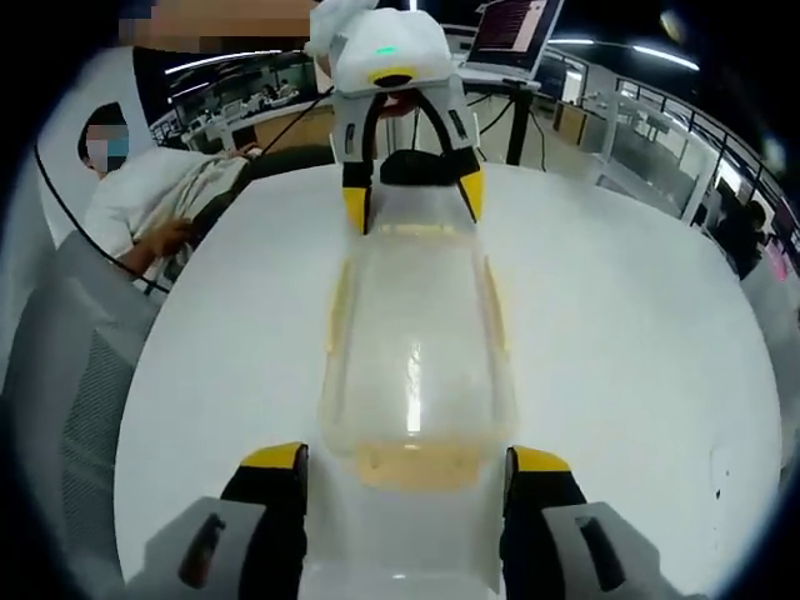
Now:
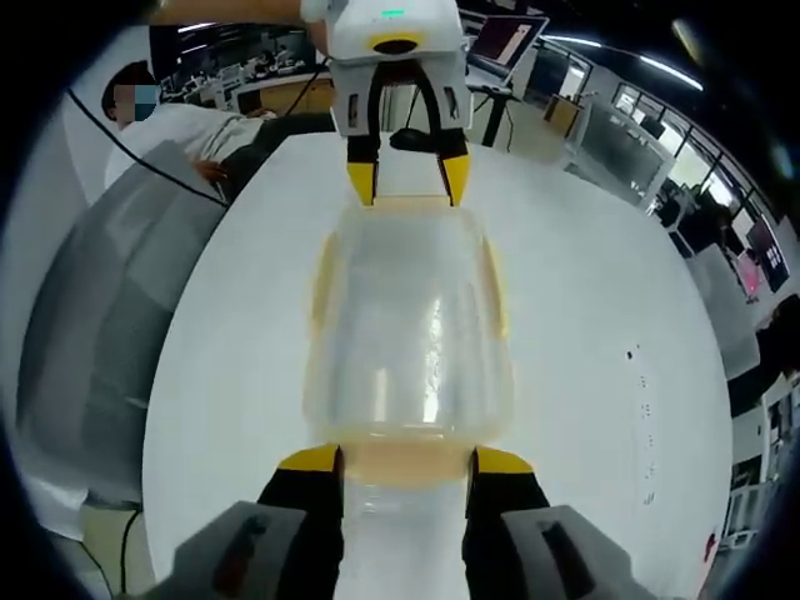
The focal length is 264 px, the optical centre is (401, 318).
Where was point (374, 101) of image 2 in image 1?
moved
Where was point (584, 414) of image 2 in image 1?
out of view
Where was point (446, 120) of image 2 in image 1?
moved
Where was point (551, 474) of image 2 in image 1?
out of view
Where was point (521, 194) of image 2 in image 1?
[589, 246]
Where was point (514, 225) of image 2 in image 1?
[594, 319]
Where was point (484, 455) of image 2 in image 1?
on the gripper
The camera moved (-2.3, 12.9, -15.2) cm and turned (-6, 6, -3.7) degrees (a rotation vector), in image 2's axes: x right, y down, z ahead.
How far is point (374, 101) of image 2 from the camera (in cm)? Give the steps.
Match in image 1: it moved, so can't triangulate
Estimated depth ≈ 14.8 cm
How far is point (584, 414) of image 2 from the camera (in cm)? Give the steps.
Match in image 1: out of view, so can't triangulate
Estimated depth ≈ 21.9 cm
